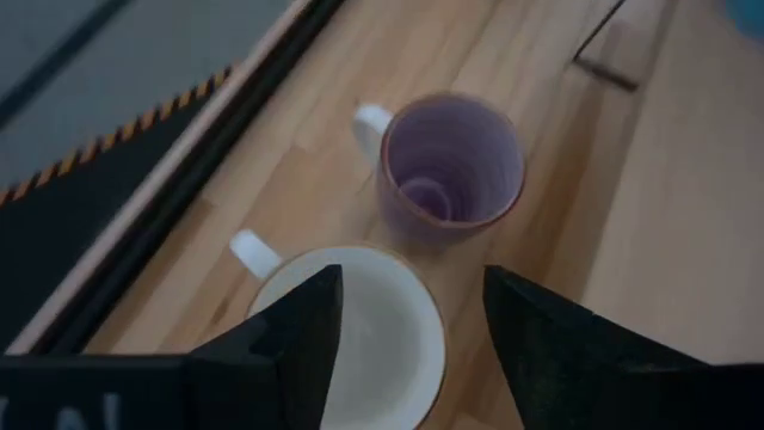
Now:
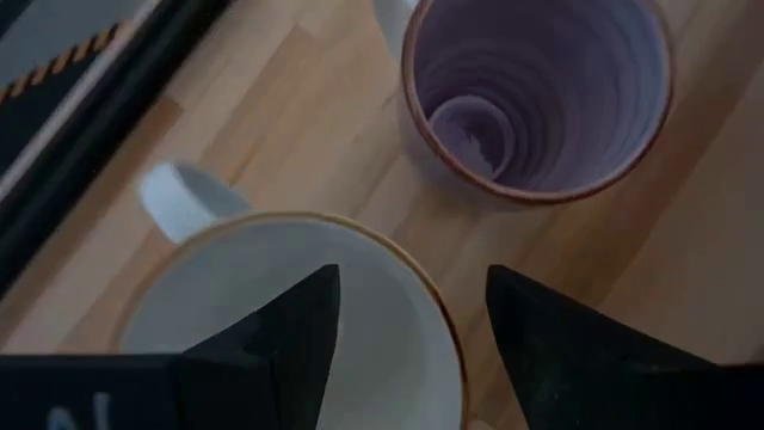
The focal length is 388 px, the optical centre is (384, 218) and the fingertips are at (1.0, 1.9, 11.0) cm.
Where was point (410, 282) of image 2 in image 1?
[407, 284]
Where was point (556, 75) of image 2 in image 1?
[467, 161]
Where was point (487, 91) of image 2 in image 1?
[429, 174]
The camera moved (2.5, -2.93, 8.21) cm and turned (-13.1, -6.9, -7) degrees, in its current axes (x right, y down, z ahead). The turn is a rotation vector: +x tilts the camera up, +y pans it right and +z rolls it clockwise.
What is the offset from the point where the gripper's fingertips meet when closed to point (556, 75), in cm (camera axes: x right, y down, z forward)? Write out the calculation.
In image 1: (467, 161)
Lens distortion: small
Without the rotation = (467, 161) rotated by (13.1, 6.9, 7) degrees = (537, 77)
Disparity in x = 537 - 556 = -19 px
Pixels from centre = 537 - 384 = 153 px
Depth = (focal length * move right - pixels from centre * move ahead) / disparity = (388 * 2.5 - 153 * 8.21) / (-19) = (970 - 1256.13) / (-19) = -286.13 / (-19) = 15.1 cm
Right of the camera = (x - centre x) * depth / focal length = (556 - 384) * 15.1 / 388 = 6.7 cm
Down from the camera = (y - centre y) * depth / focal length = (75 - 218) * 15.1 / 388 = -5.6 cm
From the fingertips = (right, down, depth) - fingertips = (6.7, -5.6, 15.1) - (1.0, 1.9, 11.0) = (5.7, -7.5, 4.1) cm
If I closed now, would that point be between the fingertips? no
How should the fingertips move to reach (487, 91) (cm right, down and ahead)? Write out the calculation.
In image 1: (429, 174)
Lens distortion: small
Without the rotation = (429, 174) rotated by (13.1, 6.9, 7) degrees = (492, 87)
Disparity in x = 492 - 487 = 5 px, too small to triangulate
Depth by eye ~ 20.0 cm
Right of the camera = (x - centre x) * depth / focal length = (487 - 384) * 20.0 / 388 = 5.3 cm
Down from the camera = (y - centre y) * depth / focal length = (91 - 218) * 20.0 / 388 = -6.5 cm
From the fingertips = (right, down, depth) - fingertips = (5.3, -6.5, 20.0) - (1.0, 1.9, 11.0) = (4.3, -8.4, 9.0) cm
If I closed now, would that point be between the fingertips? no
